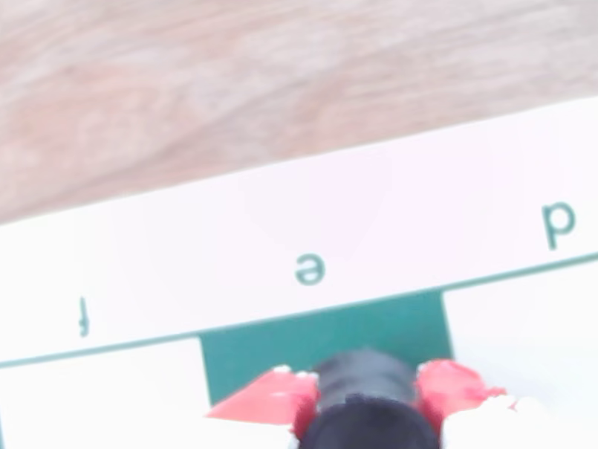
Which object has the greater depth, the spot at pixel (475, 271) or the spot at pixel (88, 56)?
the spot at pixel (88, 56)
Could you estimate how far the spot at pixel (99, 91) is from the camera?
15.0 cm
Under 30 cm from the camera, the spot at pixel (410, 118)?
yes
